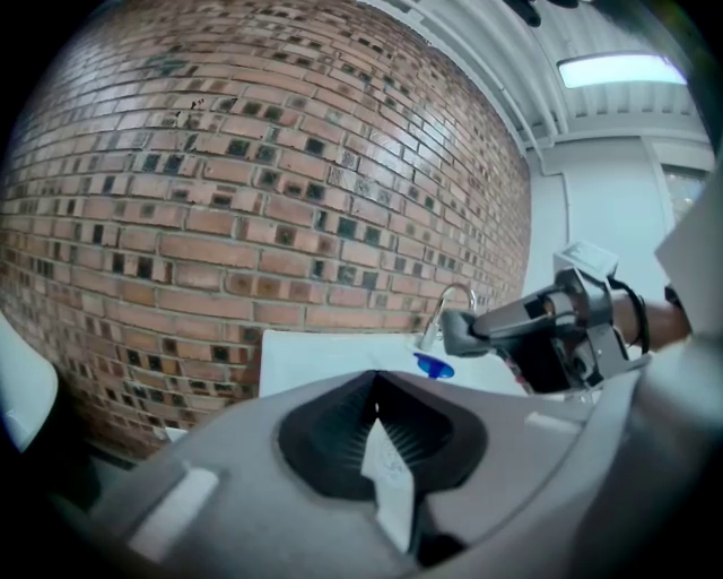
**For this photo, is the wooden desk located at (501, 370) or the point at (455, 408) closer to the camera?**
not in view

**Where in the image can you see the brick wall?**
(227, 227)

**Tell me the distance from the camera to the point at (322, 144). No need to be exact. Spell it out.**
three hundred fifty millimetres

